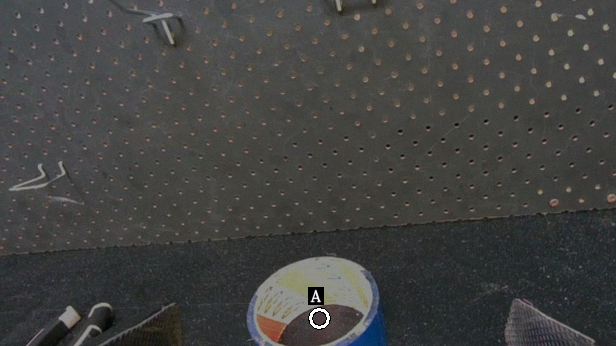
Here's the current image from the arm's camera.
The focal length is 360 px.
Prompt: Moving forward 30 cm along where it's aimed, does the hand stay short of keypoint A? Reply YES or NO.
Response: NO

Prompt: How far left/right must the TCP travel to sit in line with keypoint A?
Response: 2.3 cm left

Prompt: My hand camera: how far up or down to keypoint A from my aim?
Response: 15.3 cm down

